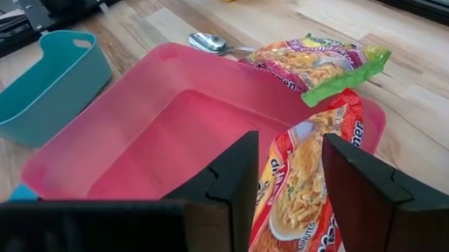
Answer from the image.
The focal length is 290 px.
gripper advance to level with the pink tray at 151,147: 17.9 cm.
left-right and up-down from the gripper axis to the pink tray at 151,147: Left 13.7 cm, down 10.9 cm.
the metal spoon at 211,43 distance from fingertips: 31.2 cm.
